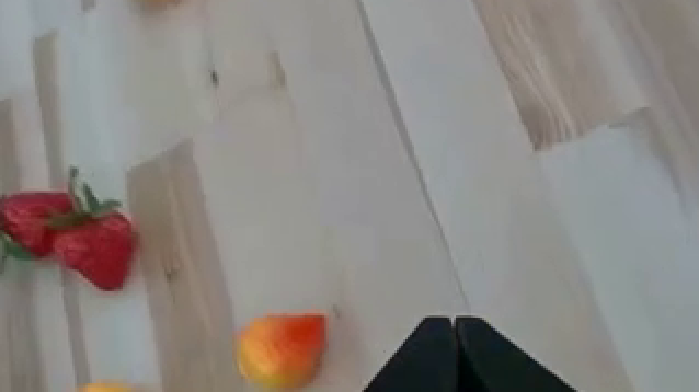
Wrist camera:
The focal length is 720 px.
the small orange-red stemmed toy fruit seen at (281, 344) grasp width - 1.2 in
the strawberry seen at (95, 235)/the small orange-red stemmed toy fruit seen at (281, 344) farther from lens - the strawberry
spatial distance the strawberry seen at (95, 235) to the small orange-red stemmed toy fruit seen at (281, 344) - 4.1 in
